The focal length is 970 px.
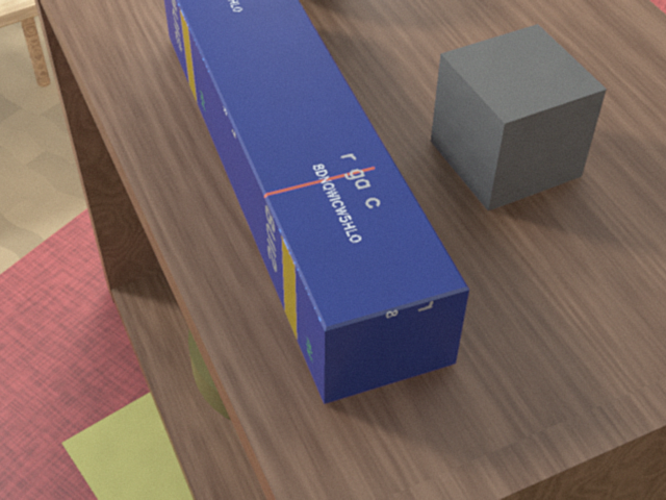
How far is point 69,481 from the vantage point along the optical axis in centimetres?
55.4

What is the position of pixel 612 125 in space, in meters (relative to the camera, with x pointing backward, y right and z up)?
(-0.385, 0.111, 0.049)

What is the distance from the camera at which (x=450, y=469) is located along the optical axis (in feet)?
0.93

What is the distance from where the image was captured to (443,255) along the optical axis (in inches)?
11.28

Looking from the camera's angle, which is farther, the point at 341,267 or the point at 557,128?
the point at 557,128

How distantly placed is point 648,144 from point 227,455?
297 millimetres

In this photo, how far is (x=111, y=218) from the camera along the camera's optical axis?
1.923 feet

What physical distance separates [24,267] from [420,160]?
38.1 centimetres

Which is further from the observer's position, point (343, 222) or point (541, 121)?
point (541, 121)

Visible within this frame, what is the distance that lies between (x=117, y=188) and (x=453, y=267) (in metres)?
0.33

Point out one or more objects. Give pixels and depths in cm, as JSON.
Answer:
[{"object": "box", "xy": [321, 196], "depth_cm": 30.2}, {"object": "cube", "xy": [514, 115], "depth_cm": 32.4}]

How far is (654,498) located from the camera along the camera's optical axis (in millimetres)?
340

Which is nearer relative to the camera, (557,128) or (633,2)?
(557,128)

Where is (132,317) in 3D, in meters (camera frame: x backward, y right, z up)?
(-0.615, -0.127, -0.042)

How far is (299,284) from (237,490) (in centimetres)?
28.2

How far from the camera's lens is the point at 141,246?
614 mm

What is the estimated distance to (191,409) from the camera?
57.0cm

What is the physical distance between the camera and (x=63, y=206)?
1.84 metres
